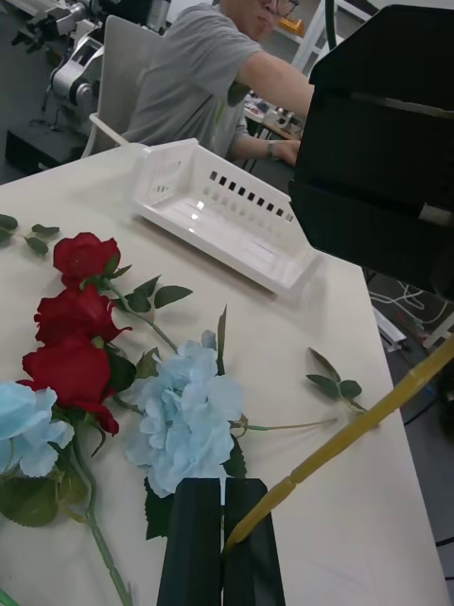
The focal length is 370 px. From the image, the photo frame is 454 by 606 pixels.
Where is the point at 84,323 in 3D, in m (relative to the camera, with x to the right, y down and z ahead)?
(-0.136, 0.019, 0.358)

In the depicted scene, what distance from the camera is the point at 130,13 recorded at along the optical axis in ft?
6.166

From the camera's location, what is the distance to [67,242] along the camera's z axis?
17.90 inches

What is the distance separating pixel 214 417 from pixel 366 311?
61.9 centimetres

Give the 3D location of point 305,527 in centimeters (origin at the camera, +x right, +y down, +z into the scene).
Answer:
(7.9, 21.9, 35.9)

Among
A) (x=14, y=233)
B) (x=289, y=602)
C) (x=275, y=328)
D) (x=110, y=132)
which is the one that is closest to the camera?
(x=289, y=602)

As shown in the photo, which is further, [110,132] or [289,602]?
[110,132]

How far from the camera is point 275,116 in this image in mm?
2916

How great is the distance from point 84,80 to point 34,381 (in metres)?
2.069

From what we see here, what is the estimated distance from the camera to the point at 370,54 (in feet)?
0.312

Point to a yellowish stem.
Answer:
(340, 441)

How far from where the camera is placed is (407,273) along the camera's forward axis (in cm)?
11.7

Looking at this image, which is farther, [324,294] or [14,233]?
[324,294]

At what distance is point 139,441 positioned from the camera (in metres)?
0.353

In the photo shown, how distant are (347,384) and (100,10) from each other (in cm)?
233.9

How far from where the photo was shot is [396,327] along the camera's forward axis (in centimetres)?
269.9

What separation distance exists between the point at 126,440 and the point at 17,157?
89.83 inches

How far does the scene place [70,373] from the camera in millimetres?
305
